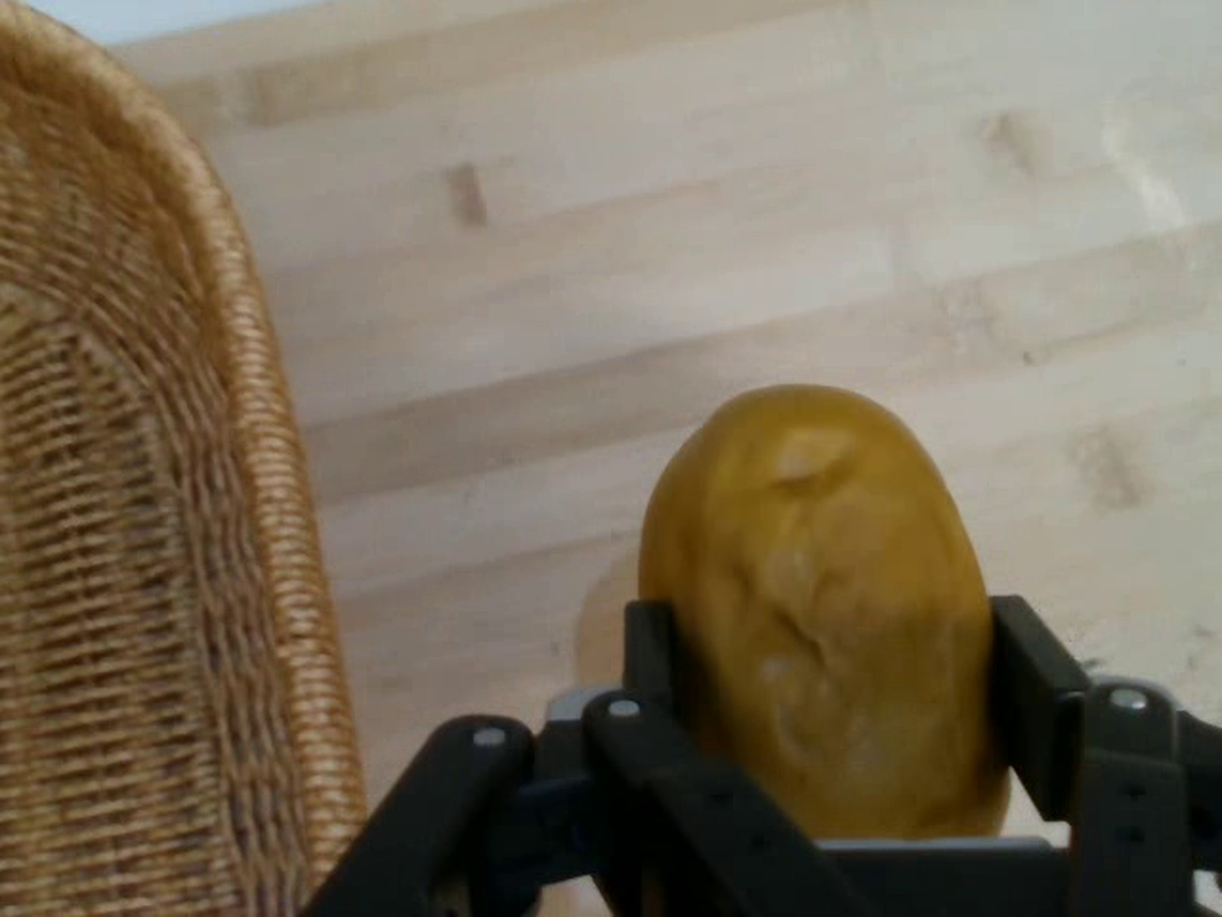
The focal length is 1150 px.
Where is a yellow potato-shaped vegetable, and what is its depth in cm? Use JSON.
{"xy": [808, 553], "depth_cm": 16.2}
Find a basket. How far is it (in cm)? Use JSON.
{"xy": [180, 774], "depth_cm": 26.7}
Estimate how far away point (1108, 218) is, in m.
0.32
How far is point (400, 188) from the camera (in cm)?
33.3
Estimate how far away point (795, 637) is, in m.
0.16
